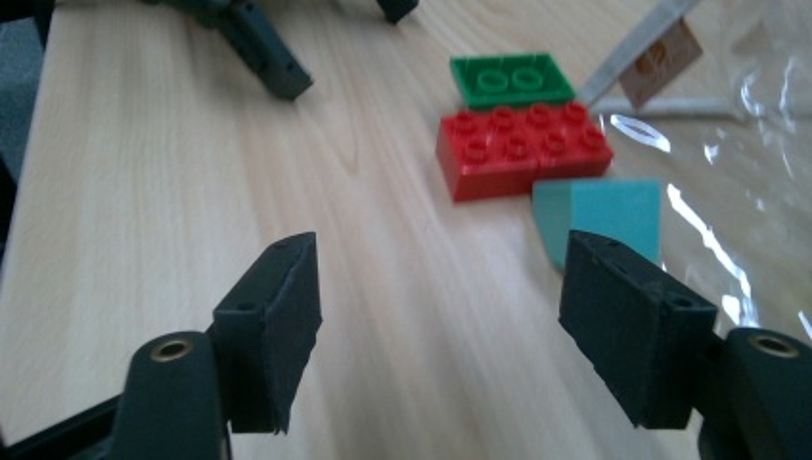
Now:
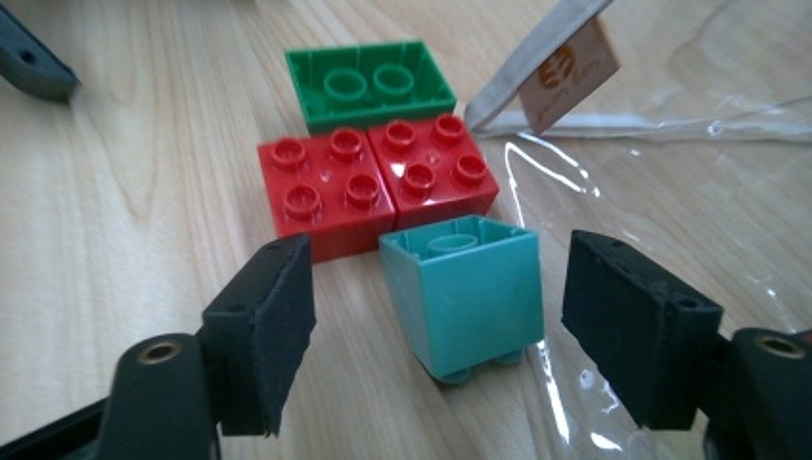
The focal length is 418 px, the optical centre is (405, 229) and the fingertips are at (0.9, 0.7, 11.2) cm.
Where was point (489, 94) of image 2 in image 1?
[593, 83]
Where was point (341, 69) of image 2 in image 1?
[489, 71]
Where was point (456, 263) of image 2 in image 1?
[597, 192]
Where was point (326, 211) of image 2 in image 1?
[493, 160]
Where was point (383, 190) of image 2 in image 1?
[531, 150]
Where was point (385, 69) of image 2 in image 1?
[521, 71]
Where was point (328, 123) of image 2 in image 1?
[485, 105]
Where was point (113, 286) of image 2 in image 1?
[344, 208]
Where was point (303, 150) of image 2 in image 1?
[473, 121]
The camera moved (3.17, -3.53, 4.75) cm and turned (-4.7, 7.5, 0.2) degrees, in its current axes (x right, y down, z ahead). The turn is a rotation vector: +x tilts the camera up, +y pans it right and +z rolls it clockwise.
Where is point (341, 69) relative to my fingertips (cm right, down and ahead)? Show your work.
Match in image 1: (489, 71)
Lens distortion: small
Without the rotation = (489, 71) rotated by (4.7, -7.5, -0.2) degrees = (435, 33)
Disparity in x = 435 - 341 = 94 px
Pixels from centre = 435 - 405 = 30 px
Depth = (focal length × move right - pixels from centre × move ahead) / disparity = (418 × 3.17 - 30 × 4.75) / 94 = (1325.06 - 142.5) / 94 = 1182.56 / 94 = 12.6 cm
Right of the camera = (x - centre x) × depth / focal length = (341 - 405) × 12.6 / 418 = -1.9 cm
Down from the camera = (y - centre y) × depth / focal length = (69 - 229) × 12.6 / 418 = -4.8 cm
From the fingertips = (right, down, depth) - fingertips = (-1.9, -4.8, 12.6) - (0.9, 0.7, 11.2) = (-2.8, -5.5, 1.4) cm
Is that point where the fingertips would close? no
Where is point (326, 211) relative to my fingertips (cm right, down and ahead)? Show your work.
Match in image 1: (493, 160)
Lens distortion: small
Without the rotation = (493, 160) rotated by (4.7, -7.5, -0.2) degrees = (438, 126)
Disparity in x = 438 - 326 = 112 px
Pixels from centre = 438 - 405 = 33 px
Depth = (focal length × move right - pixels from centre × move ahead) / disparity = (418 × 3.17 - 33 × 4.75) / 112 = (1325.06 - 156.75) / 112 = 1168.31 / 112 = 10.4 cm
Right of the camera = (x - centre x) × depth / focal length = (326 - 405) × 10.4 / 418 = -2.0 cm
Down from the camera = (y - centre y) × depth / focal length = (211 - 229) × 10.4 / 418 = -0.4 cm
From the fingertips = (right, down, depth) - fingertips = (-2.0, -0.4, 10.4) - (0.9, 0.7, 11.2) = (-2.9, -1.1, -0.8) cm
Is that point where the fingertips would close? maybe
